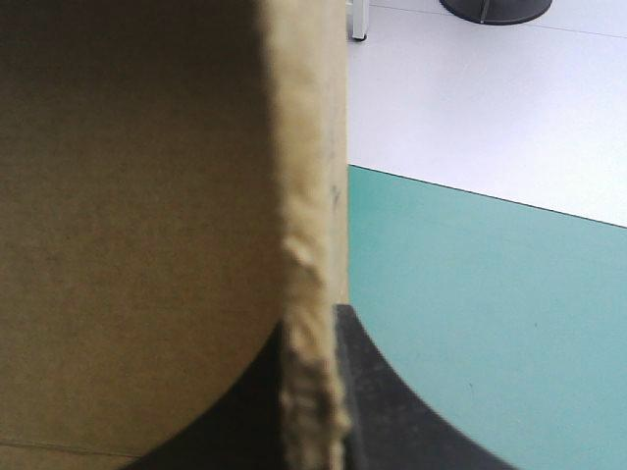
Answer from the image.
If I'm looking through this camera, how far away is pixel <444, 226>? approximately 53.8 cm
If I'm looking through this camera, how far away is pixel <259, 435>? approximately 6.9 cm
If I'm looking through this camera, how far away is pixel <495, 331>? approximately 46.6 cm
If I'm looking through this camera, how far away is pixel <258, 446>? approximately 6.5 cm
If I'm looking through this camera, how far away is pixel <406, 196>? approximately 56.5 cm
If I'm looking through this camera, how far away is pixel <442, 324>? approximately 47.4 cm
